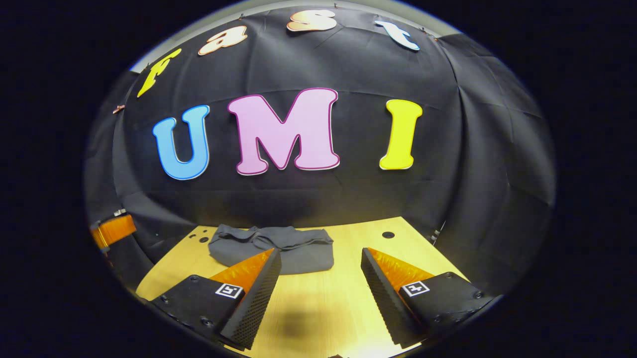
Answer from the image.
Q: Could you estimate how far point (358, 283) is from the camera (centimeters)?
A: 36.2 cm, roughly.
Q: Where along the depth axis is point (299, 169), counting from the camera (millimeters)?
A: Somewhere near 546 mm.
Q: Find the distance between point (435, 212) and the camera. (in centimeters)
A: 69.1 cm or so.
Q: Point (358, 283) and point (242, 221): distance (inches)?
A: approx 21.9 in
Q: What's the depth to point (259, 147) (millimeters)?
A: About 498 mm.
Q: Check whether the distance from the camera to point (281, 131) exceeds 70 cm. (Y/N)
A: N.
